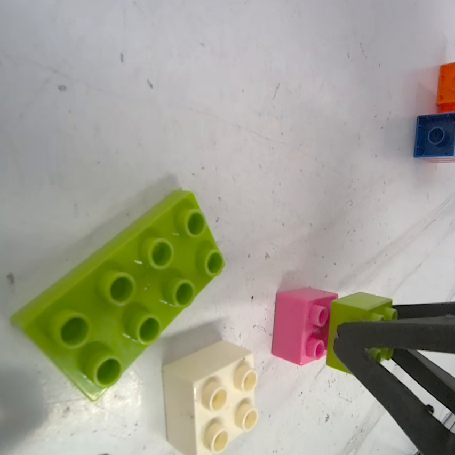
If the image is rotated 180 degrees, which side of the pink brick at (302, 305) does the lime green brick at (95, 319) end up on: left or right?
right

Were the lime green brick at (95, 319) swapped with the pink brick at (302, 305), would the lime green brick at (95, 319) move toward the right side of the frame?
yes

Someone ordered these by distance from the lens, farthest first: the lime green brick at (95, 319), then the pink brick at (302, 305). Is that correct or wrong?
wrong

